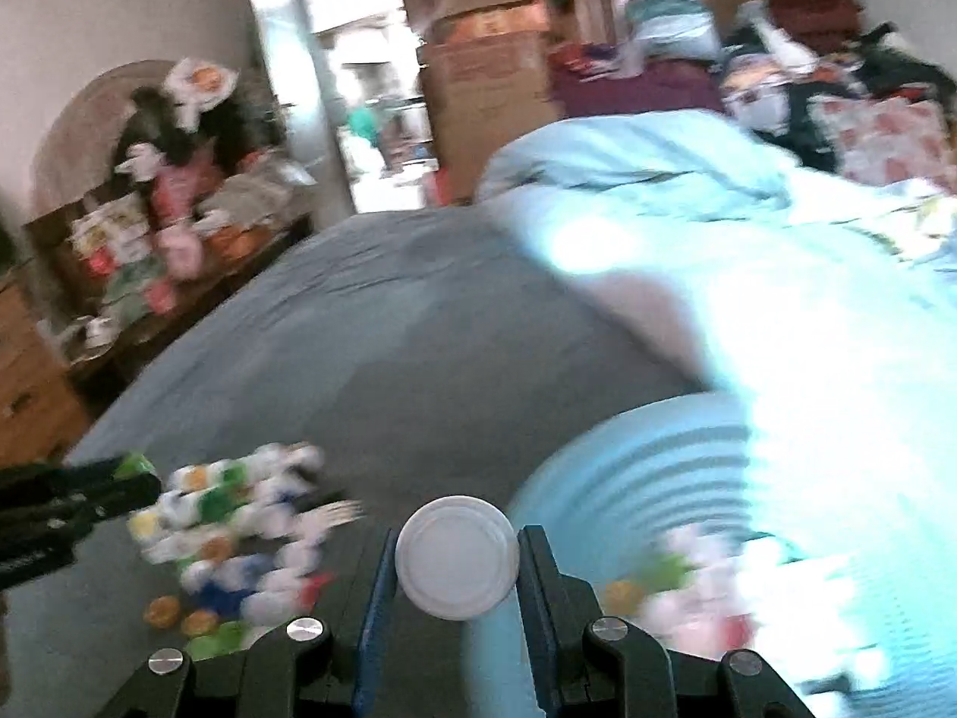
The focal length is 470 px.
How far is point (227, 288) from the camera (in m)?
1.502
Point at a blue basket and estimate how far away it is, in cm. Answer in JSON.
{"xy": [668, 463], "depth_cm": 31.3}
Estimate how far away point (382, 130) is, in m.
3.932
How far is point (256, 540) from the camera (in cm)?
40.4
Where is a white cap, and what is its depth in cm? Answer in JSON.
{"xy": [458, 552], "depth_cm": 10.8}
